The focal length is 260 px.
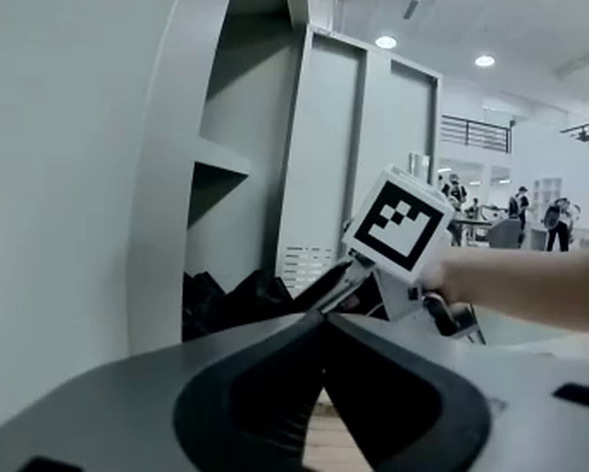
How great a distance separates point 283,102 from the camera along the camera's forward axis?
0.330 meters

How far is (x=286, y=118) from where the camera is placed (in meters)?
0.334

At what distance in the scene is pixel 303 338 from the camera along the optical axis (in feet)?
0.309

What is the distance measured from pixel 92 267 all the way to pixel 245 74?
357 mm

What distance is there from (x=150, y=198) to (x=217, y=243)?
0.313m

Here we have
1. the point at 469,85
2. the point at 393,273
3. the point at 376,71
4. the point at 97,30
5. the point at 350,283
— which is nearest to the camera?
the point at 97,30

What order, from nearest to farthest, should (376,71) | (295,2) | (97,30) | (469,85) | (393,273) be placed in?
(97,30)
(393,273)
(295,2)
(376,71)
(469,85)

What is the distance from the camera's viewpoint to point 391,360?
69mm

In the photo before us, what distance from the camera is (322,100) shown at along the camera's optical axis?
33.2 cm

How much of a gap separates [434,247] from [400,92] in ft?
1.021

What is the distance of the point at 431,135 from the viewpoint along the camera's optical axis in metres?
0.384

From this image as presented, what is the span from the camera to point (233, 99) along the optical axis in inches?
13.33

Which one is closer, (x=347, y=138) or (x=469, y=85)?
(x=347, y=138)

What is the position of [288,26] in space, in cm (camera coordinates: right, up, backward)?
(-1.5, 30.6, -30.7)

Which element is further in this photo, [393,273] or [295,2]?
[295,2]

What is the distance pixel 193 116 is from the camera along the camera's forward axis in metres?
0.081

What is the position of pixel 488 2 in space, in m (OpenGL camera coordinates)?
(1.487, 1.748, -1.168)

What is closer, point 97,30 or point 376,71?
point 97,30

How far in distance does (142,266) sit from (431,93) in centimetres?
48.0

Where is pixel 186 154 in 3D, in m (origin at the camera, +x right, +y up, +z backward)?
(-0.037, 0.027, -0.083)

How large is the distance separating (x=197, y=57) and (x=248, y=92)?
301mm

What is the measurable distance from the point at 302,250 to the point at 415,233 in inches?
8.17

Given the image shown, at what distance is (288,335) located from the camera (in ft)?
0.303
